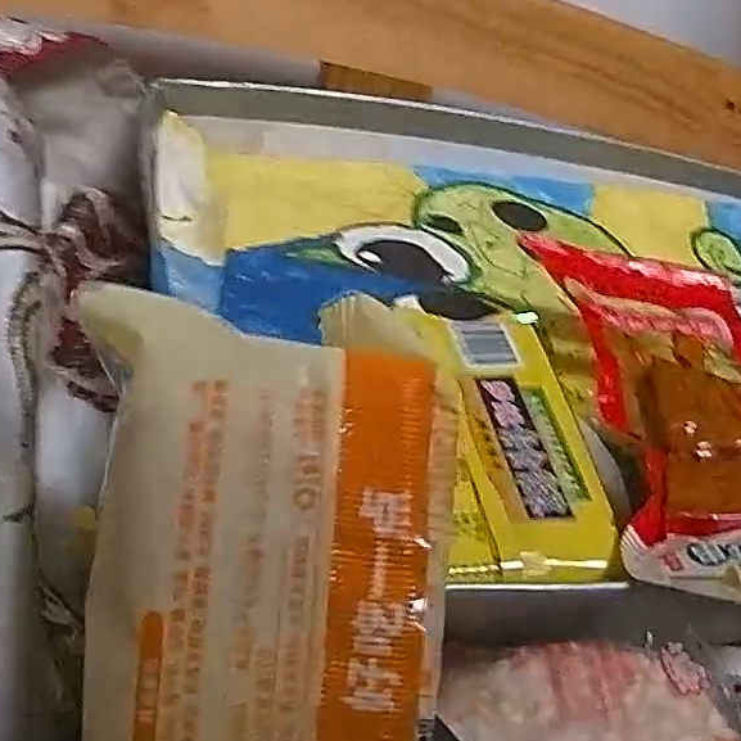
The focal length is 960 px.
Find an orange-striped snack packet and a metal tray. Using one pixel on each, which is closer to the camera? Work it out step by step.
Orange-striped snack packet: pixel (278, 486), depth ≈ 12.6 cm
Metal tray: pixel (235, 114), depth ≈ 36.8 cm
Compare the depths: 12.6 < 36.8
Answer: orange-striped snack packet
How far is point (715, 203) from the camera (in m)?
0.42
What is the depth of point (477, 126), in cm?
39.0
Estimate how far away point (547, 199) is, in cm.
39.8
